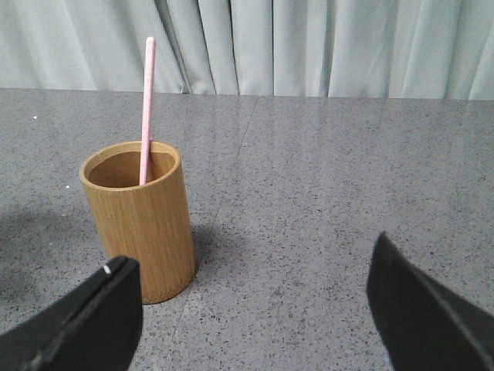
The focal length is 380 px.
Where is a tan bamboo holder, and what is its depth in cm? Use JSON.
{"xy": [143, 222], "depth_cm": 30.5}
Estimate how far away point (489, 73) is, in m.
0.679
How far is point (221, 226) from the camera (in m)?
0.445
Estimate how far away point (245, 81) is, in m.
0.766
